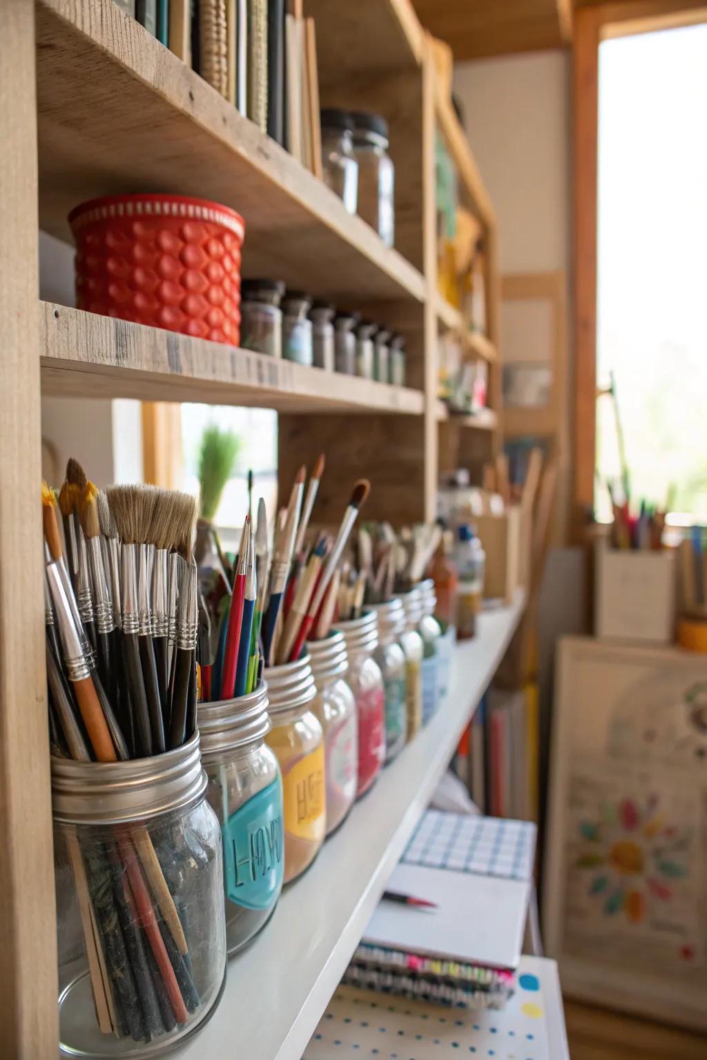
(1) The jar with pink label at (336, 725) and the glass jar at (244, 809): which is further from the camera?
Solution: the jar with pink label
(2) From this vantage point, how far off is the jar with yellow label at (297, 761)?
Solution: around 72 centimetres
(3) With the gripper opened to 2 centimetres, will the paintbrush at (332, 561) fit between the fingers?
Solution: yes
(4) If I'm looking through this camera, how far away is the paintbrush at (332, 561)?
Solution: around 78 centimetres
(5) Measure the glass jar at (244, 809) for me, longest side.
Solution: around 13 centimetres
